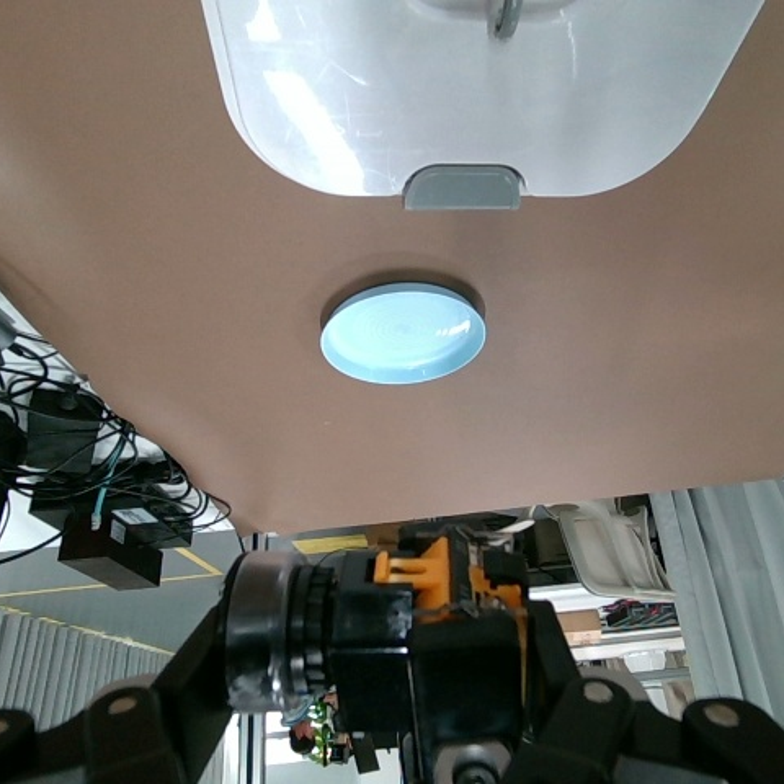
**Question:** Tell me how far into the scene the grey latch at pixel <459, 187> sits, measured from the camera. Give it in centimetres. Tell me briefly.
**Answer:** Measured from the camera, the grey latch at pixel <459, 187> is 34 cm away.

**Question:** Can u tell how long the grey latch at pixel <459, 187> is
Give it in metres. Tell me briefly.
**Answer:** Lengthwise, the grey latch at pixel <459, 187> comes in at around 0.06 m.

